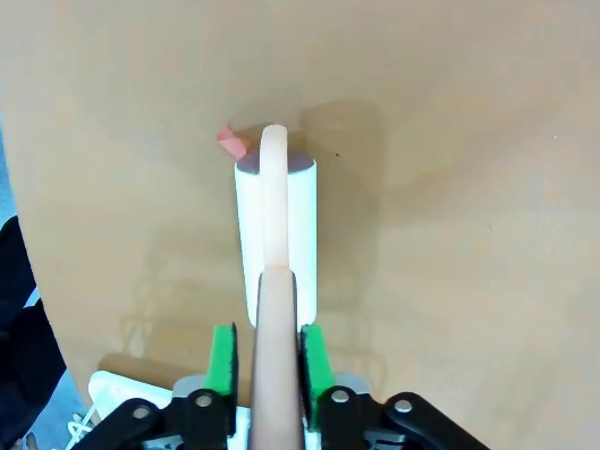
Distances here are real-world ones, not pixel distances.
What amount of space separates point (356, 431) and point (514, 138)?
187 millimetres

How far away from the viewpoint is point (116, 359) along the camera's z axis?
351mm

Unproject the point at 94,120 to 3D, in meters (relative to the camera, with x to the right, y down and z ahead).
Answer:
(-0.145, -0.074, 0.260)

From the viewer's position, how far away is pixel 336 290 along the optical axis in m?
0.276

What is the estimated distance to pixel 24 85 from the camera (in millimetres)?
256

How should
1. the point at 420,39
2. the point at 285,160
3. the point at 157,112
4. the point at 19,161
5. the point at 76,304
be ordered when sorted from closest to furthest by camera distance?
the point at 285,160 < the point at 420,39 < the point at 157,112 < the point at 19,161 < the point at 76,304

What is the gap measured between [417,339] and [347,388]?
0.633ft

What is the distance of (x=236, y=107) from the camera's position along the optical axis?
23.7 cm

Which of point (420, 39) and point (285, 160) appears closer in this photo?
point (285, 160)

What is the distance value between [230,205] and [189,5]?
0.427 ft

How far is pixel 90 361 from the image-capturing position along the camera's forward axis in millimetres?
362

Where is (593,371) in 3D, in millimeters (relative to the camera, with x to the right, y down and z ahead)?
(239, 117, 258)

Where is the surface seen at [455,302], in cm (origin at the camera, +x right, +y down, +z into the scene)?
(10.4, 5.1, 26.1)

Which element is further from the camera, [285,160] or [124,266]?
[124,266]

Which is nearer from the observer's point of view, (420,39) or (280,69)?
(420,39)

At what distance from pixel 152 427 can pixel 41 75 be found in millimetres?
278

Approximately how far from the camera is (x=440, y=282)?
257 mm

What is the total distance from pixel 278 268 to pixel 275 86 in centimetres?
11.7

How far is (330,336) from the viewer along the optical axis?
29.6 centimetres

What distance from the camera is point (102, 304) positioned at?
32.8 centimetres

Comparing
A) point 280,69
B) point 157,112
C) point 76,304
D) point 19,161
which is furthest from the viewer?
point 76,304

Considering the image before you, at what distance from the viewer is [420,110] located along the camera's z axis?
0.214 m

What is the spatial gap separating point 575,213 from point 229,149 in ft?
0.710
